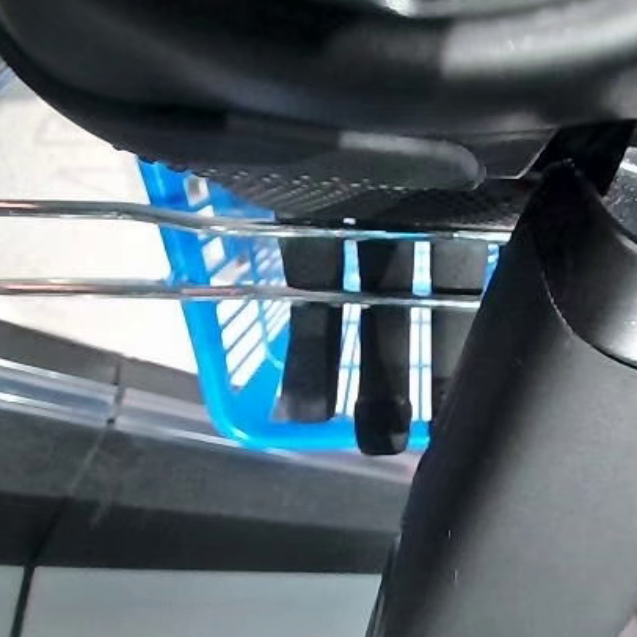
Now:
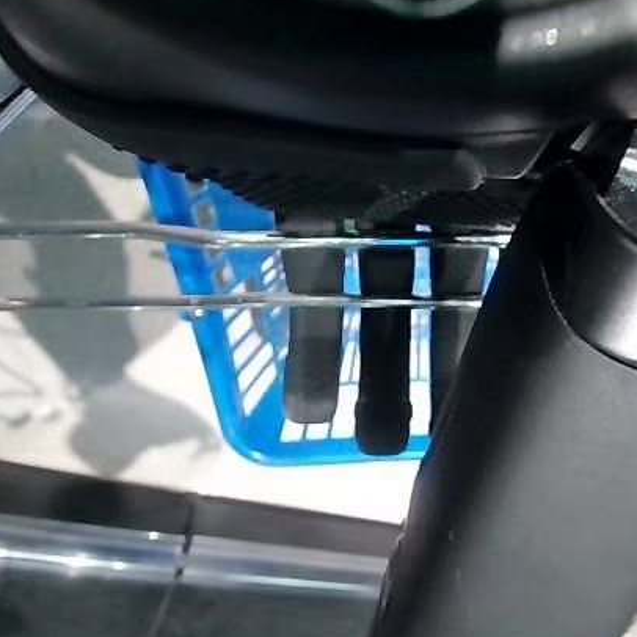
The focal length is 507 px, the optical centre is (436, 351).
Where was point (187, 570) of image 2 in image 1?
[120, 419]
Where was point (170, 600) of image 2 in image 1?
[99, 447]
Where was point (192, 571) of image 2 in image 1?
[124, 421]
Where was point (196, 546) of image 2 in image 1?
[130, 399]
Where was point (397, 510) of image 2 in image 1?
hidden
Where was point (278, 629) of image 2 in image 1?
[205, 487]
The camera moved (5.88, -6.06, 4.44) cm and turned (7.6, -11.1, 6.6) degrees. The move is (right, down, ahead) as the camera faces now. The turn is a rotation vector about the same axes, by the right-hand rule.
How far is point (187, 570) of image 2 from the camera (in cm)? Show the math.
Same point in image 1: (120, 419)
Lens distortion: small
With the camera's turn undone = (120, 419) rotated by (-7.6, 11.1, -6.6) degrees = (249, 508)
Disparity in x = 249 - 187 = 62 px
Pixels from centre = 249 - 436 = -187 px
Depth = (focal length * move right - pixels from centre * move ahead) / disparity = (507 * 5.88 - (-187) * 4.44) / 62 = (2981.16 - (-830.28)) / 62 = 3811.44 / 62 = 61.5 cm
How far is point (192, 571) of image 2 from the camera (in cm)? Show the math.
Same point in image 1: (124, 421)
Lens distortion: small
With the camera's turn undone = (124, 421) rotated by (-7.6, 11.1, -6.6) degrees = (252, 510)
Disparity in y = 510 - 571 = -61 px
Pixels from centre = 510 - 351 = 159 px
Depth = (focal length * move down - pixels from centre * move ahead) / disparity = (507 * (-6.06) - 159 * 4.44) / (-61) = (-3072.42 - 705.96) / (-61) = -3778.38 / (-61) = 61.9 cm
